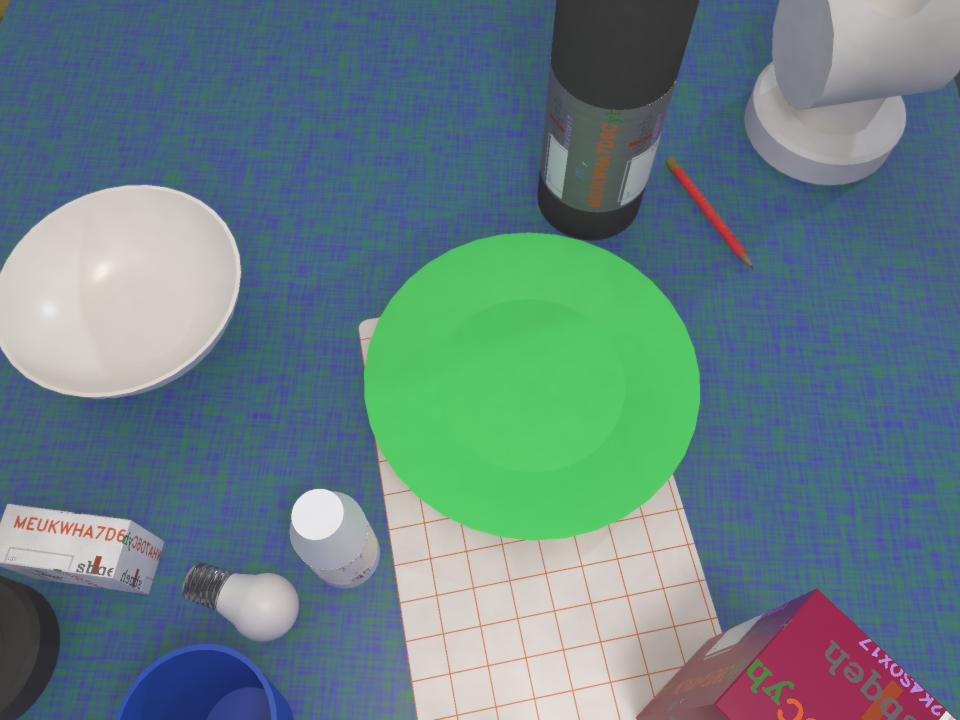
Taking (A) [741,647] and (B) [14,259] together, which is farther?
(B) [14,259]

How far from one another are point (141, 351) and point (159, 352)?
14 mm

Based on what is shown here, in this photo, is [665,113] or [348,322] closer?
[665,113]

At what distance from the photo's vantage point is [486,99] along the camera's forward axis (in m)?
0.748

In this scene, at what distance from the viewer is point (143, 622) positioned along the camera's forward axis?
0.554 m

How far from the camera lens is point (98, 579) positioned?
20.54 inches

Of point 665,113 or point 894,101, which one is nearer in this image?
point 665,113

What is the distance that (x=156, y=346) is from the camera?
2.093ft

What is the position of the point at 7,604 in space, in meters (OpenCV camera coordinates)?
(-0.303, 0.157, 0.525)

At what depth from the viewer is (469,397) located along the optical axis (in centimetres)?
61.6

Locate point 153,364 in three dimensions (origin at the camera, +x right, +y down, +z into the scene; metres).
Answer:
(-0.251, 0.003, 0.630)

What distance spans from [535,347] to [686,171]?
221mm

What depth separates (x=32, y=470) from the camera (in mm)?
600

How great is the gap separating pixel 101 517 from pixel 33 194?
0.336 meters

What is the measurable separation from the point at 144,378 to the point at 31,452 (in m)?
0.097

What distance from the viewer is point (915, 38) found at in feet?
1.944

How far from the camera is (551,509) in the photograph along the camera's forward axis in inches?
22.44
